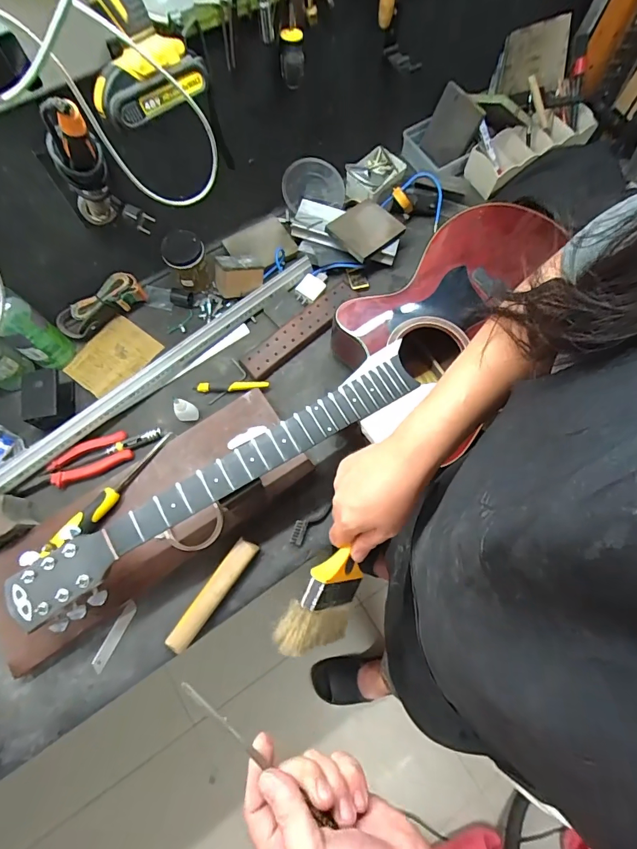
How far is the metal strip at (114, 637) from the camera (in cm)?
60.4
